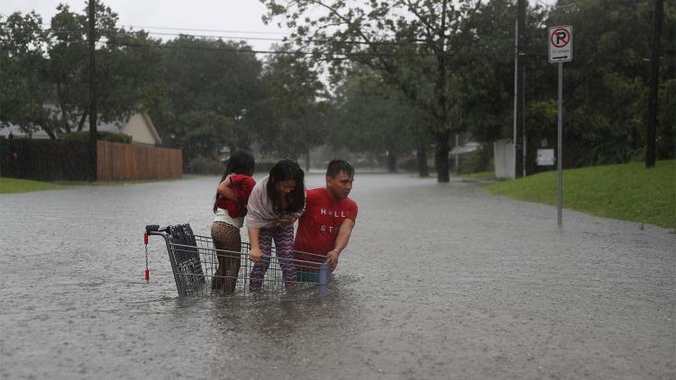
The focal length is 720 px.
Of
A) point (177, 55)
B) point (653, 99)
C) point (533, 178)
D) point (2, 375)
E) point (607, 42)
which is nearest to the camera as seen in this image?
point (2, 375)

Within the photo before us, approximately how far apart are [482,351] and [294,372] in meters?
1.17

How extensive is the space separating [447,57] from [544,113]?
5.56 meters

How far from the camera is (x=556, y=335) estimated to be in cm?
466

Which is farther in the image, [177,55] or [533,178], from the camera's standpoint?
[177,55]

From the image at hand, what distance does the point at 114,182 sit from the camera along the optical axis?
111 ft

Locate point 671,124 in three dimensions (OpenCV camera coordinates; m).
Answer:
(11.16, -2.18, 24.16)

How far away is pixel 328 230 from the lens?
20.3 ft

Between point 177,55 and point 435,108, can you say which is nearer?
point 435,108

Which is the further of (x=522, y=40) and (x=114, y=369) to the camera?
(x=522, y=40)

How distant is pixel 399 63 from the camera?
37.4m

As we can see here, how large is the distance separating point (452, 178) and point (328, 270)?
44.1 metres

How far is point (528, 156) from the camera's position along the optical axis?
3991 cm

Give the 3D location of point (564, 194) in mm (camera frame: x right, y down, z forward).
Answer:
(6121, 110, 19516)

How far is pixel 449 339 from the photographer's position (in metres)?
4.55

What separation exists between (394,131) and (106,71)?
43.2m

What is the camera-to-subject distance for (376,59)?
38.0 m

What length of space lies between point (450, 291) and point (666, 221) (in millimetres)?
8274

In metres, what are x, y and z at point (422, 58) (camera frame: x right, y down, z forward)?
(4.26, -6.68, 36.56)

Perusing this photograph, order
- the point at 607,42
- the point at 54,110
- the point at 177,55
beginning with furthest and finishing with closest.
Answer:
the point at 177,55, the point at 54,110, the point at 607,42

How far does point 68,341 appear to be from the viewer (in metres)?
4.46

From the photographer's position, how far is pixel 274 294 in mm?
5969

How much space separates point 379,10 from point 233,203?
106ft
